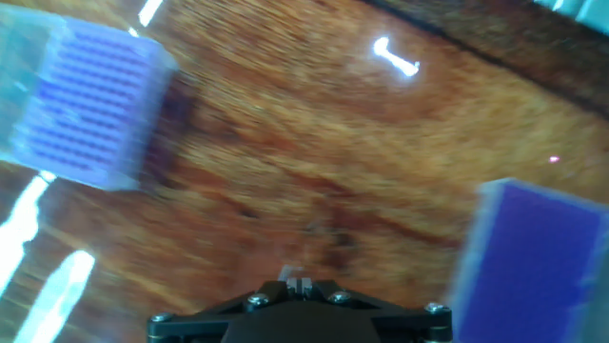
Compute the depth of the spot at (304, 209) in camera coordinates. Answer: 36.6 cm
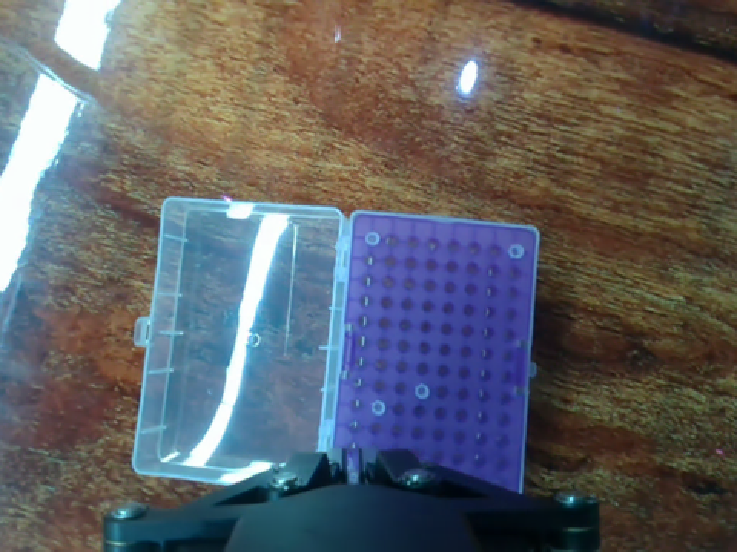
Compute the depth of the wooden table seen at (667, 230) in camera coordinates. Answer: 34.7 cm
